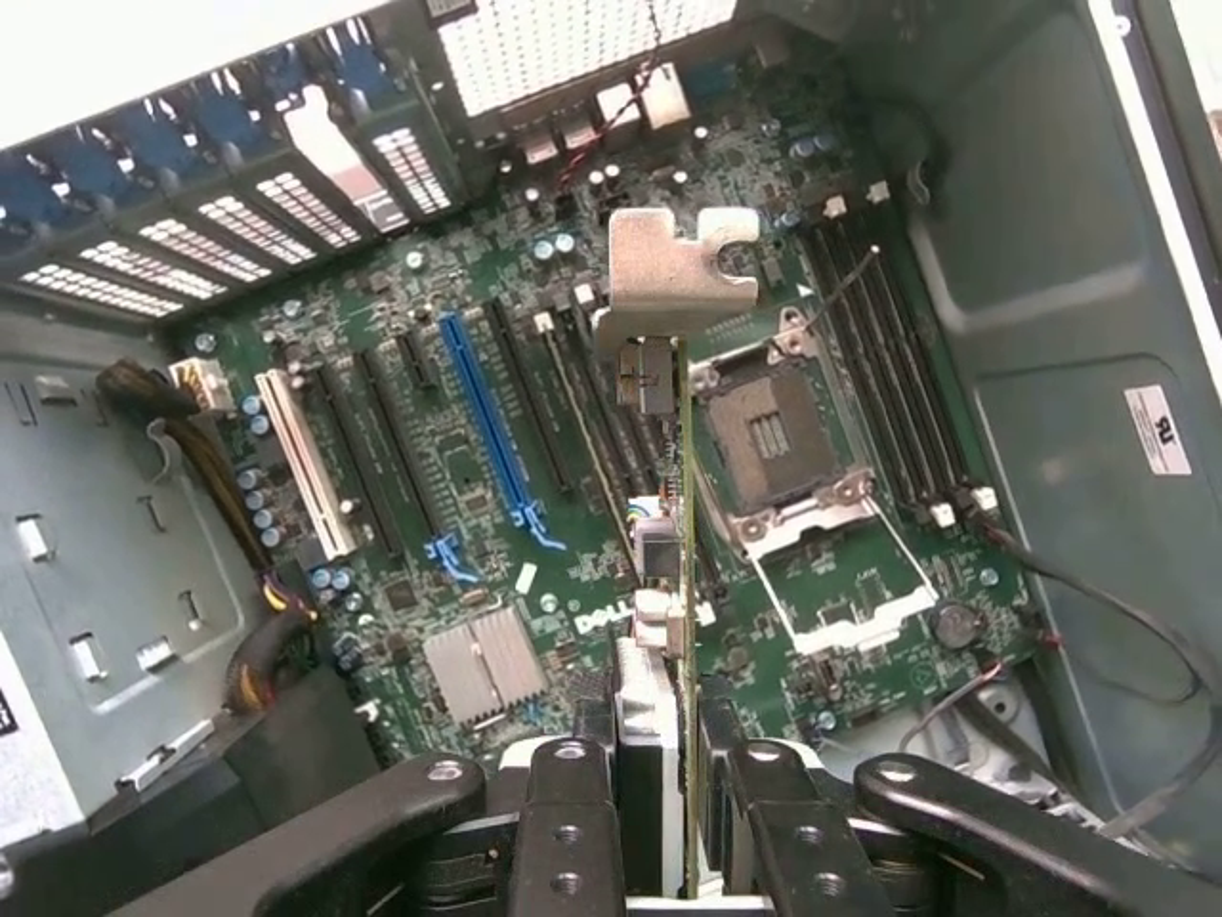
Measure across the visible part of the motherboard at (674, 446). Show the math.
True span ~ 30.5 cm
Opposite edges: (315, 599), (939, 334)
Apparent span = sqrt((939 - 315)**2 + (599 - 334)**2) = 678 px
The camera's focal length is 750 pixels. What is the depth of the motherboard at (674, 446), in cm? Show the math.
Distance from the camera = focal length * true span / apparent span = 750 * 30.5 / 678 = 33.7 cm
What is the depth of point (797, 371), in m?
0.34
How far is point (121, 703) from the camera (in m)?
0.23
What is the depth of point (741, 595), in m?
0.34
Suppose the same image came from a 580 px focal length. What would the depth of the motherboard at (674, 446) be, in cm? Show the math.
Distance from the camera = focal length * true span / apparent span = 580 * 30.5 / 678 = 26.1 cm
